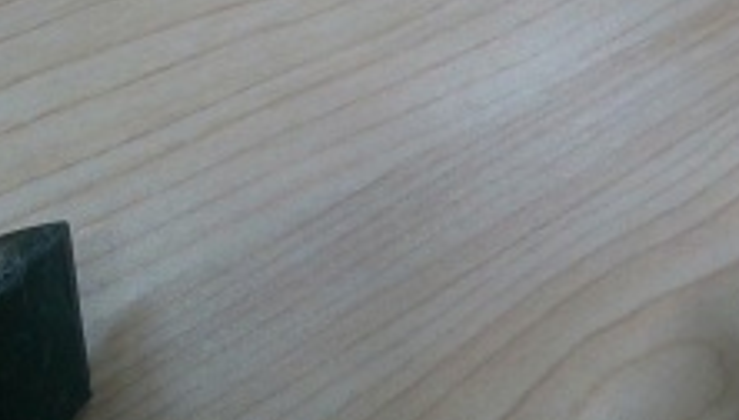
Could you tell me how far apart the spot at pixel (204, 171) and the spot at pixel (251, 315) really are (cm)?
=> About 2.4 cm, straight-line.
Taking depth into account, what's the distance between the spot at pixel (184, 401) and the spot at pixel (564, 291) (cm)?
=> ~5.5 cm
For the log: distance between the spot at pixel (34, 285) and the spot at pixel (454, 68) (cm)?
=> Looks like 7.3 cm.
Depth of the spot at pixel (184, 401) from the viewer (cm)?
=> Depth: 9.6 cm.
